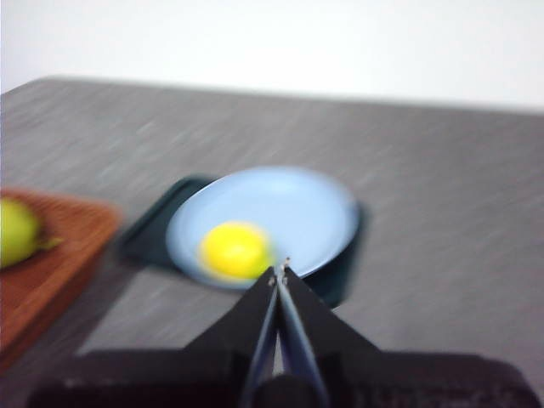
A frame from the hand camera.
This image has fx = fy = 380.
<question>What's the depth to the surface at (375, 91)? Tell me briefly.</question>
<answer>74.8cm, roughly.</answer>
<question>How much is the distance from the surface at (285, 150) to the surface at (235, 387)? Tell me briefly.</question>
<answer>56.2cm</answer>
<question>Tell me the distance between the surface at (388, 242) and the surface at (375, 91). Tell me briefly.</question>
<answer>41.5cm</answer>
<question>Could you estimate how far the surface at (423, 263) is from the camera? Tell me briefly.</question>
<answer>Roughly 40.5cm from the viewpoint.</answer>
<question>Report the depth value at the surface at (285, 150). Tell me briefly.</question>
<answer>Looks like 61.2cm.</answer>
